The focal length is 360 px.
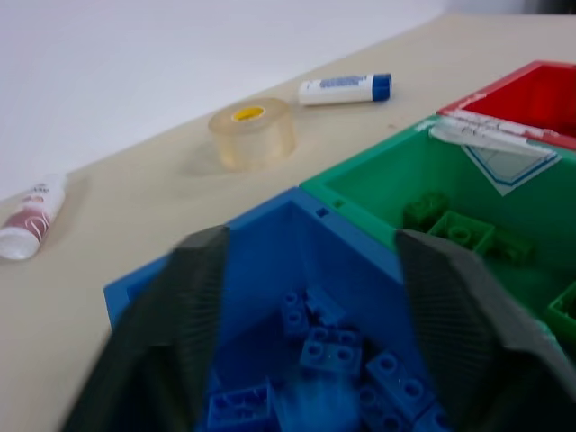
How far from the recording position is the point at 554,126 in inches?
12.14

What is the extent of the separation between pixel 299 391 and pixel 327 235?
3.32 inches

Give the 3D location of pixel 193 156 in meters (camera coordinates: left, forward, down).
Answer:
(0.131, 0.501, -0.087)

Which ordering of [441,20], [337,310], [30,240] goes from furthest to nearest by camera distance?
[441,20] > [30,240] > [337,310]

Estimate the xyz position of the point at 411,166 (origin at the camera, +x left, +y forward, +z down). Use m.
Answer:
(-0.090, 0.253, -0.037)

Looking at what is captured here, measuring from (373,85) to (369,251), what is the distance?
0.38m

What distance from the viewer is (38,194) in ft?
1.36

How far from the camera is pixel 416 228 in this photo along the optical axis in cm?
26.1

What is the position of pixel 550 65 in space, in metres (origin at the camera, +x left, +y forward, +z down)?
(-0.224, 0.296, -0.129)

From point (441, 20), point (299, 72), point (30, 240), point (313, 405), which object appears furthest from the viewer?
point (441, 20)

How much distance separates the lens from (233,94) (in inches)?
23.91

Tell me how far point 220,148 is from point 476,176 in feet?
0.97

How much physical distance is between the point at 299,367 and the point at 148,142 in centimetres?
50.8

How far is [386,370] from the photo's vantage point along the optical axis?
175mm

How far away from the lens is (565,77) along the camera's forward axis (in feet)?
0.94

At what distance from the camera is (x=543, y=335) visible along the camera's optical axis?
59mm

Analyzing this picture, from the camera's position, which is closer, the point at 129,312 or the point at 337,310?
the point at 129,312

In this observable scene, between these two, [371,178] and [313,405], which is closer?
[313,405]

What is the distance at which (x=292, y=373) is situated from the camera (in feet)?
0.65

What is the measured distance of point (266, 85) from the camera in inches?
24.74

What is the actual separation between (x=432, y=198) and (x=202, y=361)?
0.759 ft

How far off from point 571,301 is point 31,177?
636 millimetres

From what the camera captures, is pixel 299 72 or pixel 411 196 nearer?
pixel 411 196
